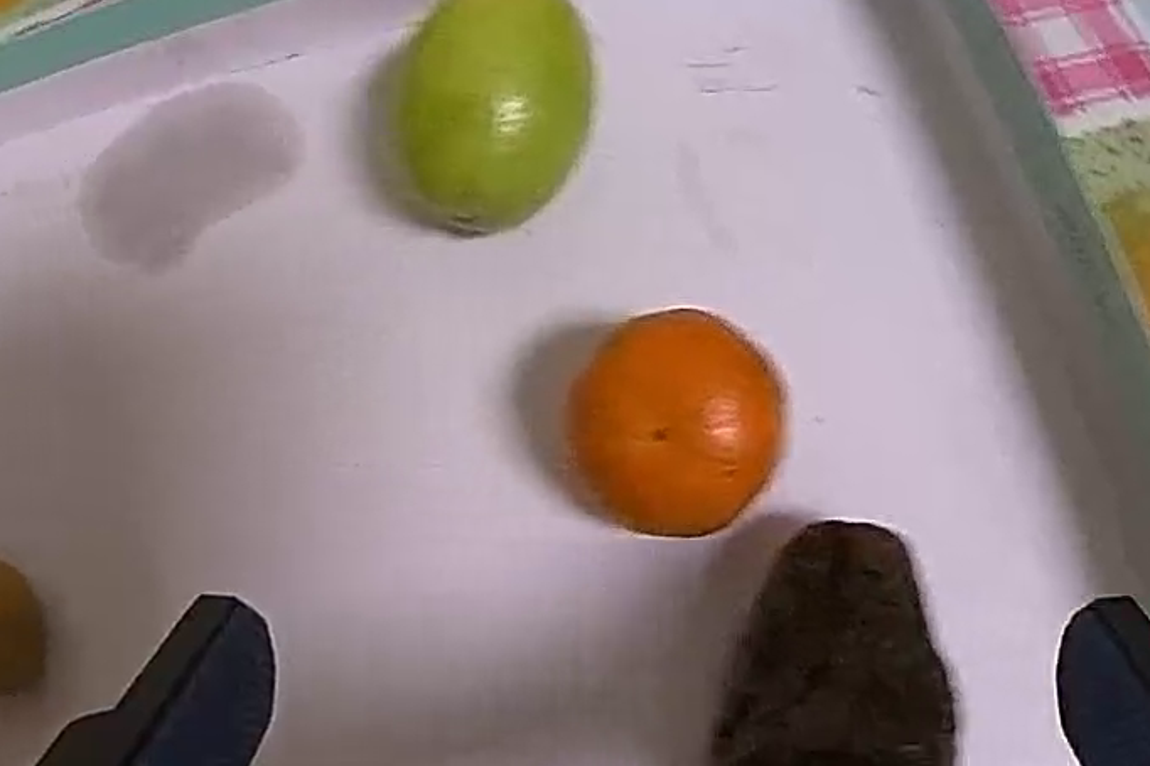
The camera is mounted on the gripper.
<question>Which side of the orange fruit near (677, 409) is the midpoint between the green fruit near (498, 80) and the orange fruit near (677, 409), right or left?
(A) right
(B) left</question>
<answer>B</answer>
<question>A person stands across from the camera looking straight at it. To that person, is the orange fruit near (677, 409) on the right or left side of the green fruit near (498, 80)?
(A) right
(B) left</question>
<answer>B</answer>
